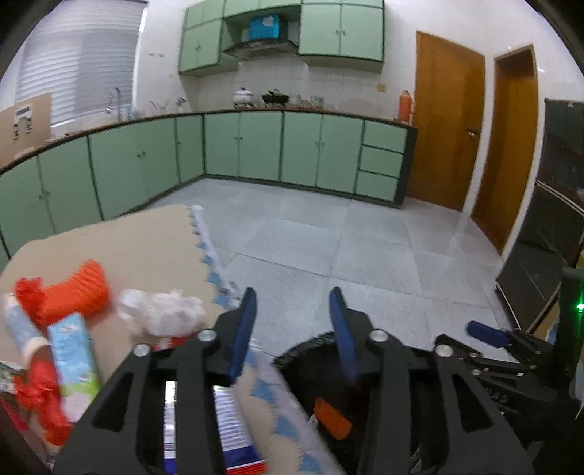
* **lens-to-spot at pixel 223,90 distance:** 2.3 m
* **nearer of the spot at pixel 250,363 and the spot at pixel 335,114:** The spot at pixel 250,363
* **camera-to-spot at pixel 130,143 distance:** 1.3 m
* **the spot at pixel 407,204 distance from viewpoint:** 2.1 m
* **viewer distance to the spot at pixel 372,80:** 1.8 m
* **d(the spot at pixel 130,143, the spot at pixel 223,90):** 1.6 m
* **straight-line distance the spot at pixel 250,363 to the spot at pixel 372,80:** 2.6 m
